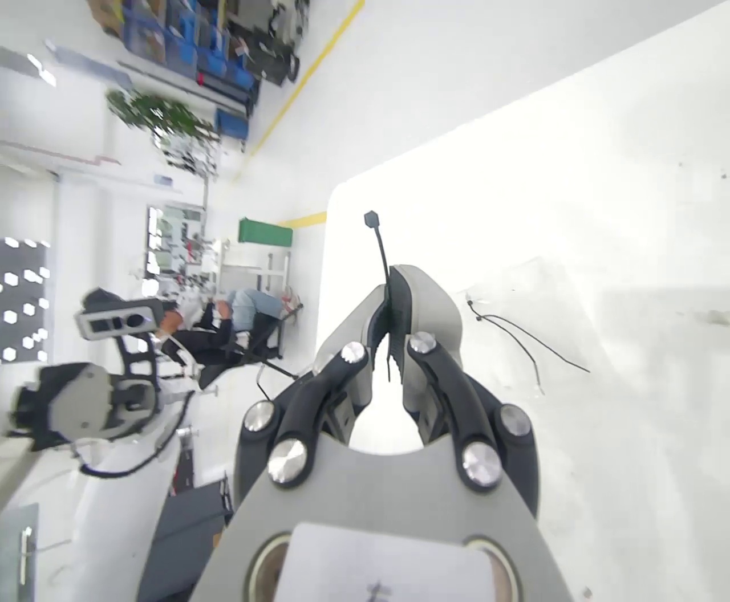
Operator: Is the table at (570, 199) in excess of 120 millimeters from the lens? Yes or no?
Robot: Yes.
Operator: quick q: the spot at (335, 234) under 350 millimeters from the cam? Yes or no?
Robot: No.
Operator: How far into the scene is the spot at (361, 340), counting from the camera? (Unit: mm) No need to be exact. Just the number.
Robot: 94
